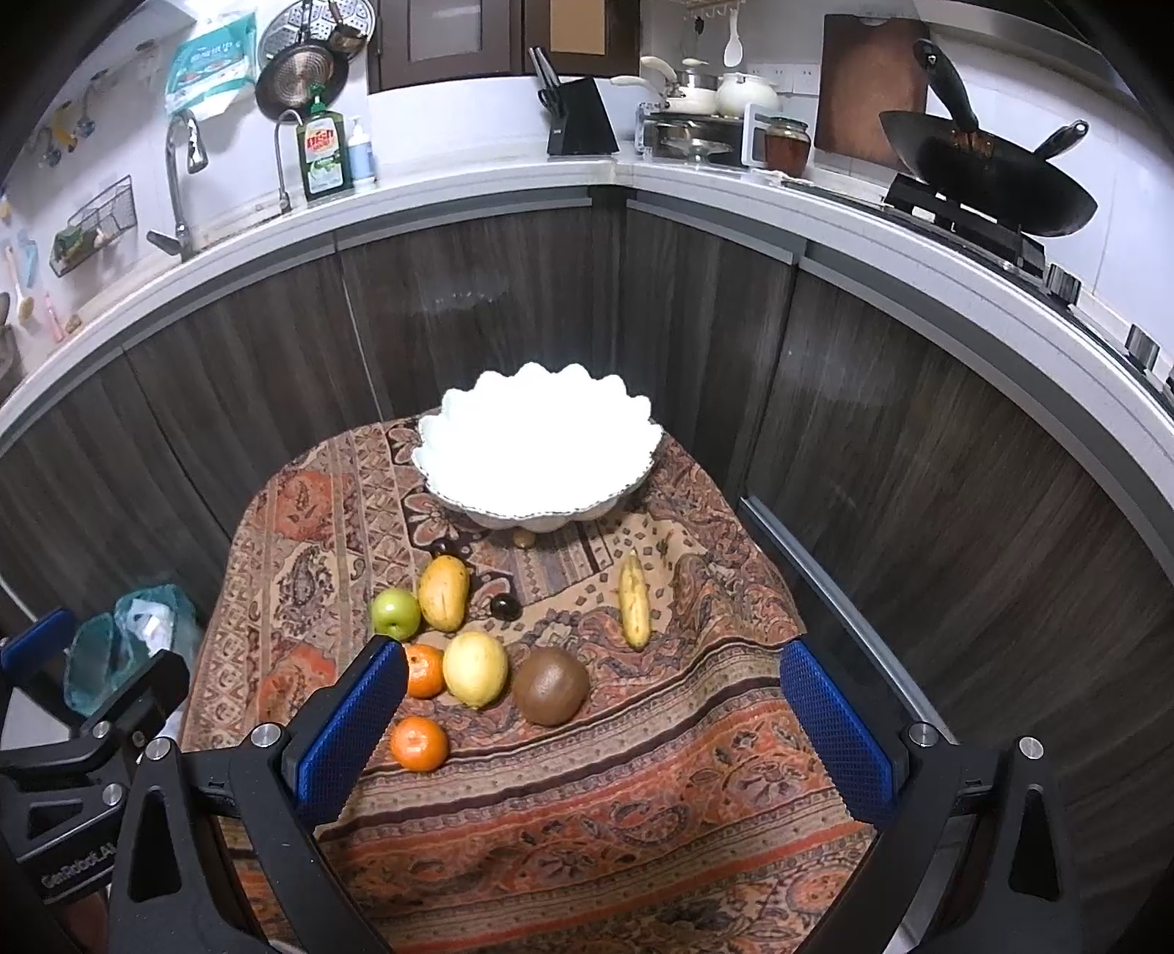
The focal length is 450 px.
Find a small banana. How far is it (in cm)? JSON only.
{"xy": [633, 591], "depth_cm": 40.0}
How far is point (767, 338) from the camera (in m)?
0.456
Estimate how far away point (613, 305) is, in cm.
75.9
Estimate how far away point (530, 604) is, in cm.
42.4
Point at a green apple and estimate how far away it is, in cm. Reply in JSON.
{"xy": [393, 610], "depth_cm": 37.1}
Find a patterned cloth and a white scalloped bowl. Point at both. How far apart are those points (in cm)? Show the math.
Patterned cloth: at (682, 816), depth: about 27.3 cm
White scalloped bowl: at (536, 448), depth: about 57.0 cm
Gap across the image: about 33.2 cm
Depth gap = 57.0 - 27.3 = 29.7 cm
Total distance = sqrt(gap across the image^2 + depth gap^2) = sqrt(33.2^2 + 29.7^2) = 44.5 cm
